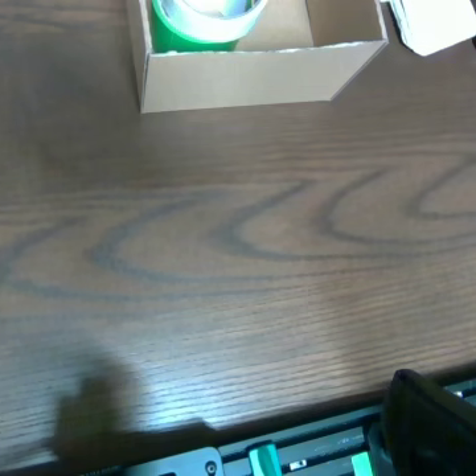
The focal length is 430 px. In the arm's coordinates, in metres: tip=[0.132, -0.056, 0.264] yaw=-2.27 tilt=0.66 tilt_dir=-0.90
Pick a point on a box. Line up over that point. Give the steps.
Box: at (303, 32)
Where the gripper would land: (132, 337)
Error right in the picture ~ 0.163 m
Error up in the picture ~ 0.305 m
Picture right, in the arm's axes = (cos(yaw), sin(yaw)) = (cos(-2.27), sin(-2.27)) = (-0.644, -0.765)
Picture up, in the arm's axes = (-sin(yaw), cos(yaw)) = (0.765, -0.644)
Move = error right * picture right + error up * picture up = 0.163 * (-0.644, -0.765) + 0.305 * (0.765, -0.644) = (0.128, -0.321) m
New position = tip + move = (0.132, -0.056) + (0.128, -0.321) = (0.260, -0.377) m
Distance to move = sqrt(0.128**2 + (-0.321)**2) = 0.346 m
Lined up already (within 0.02 m)? 0.346 >= 0.02, so no
